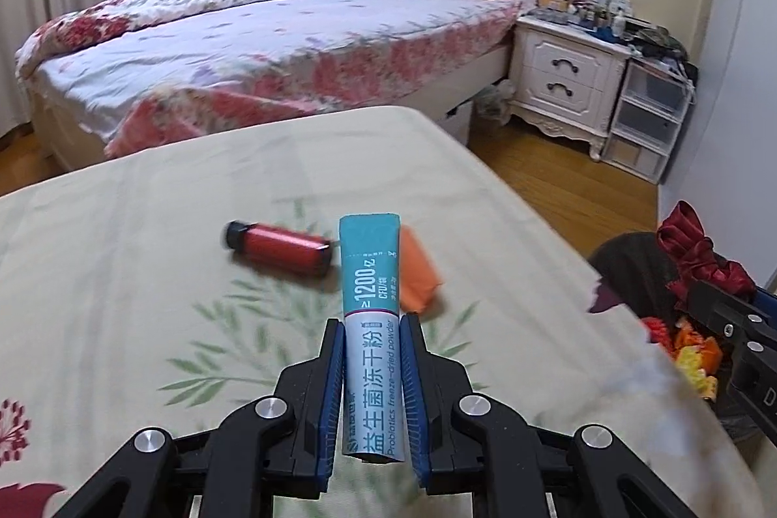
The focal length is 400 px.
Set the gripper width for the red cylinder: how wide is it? around 2.4 cm
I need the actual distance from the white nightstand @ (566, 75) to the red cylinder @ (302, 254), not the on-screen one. around 175.2 cm
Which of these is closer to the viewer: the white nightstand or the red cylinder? the red cylinder
